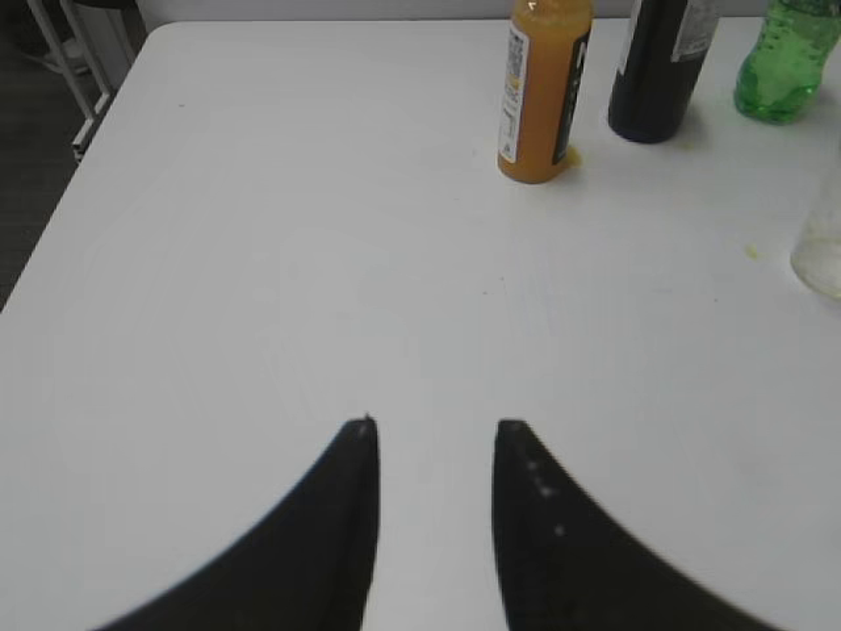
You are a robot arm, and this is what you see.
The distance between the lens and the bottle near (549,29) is 37.6 centimetres.
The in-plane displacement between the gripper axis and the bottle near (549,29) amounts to 6.9 centimetres to the right and 8.6 centimetres up.
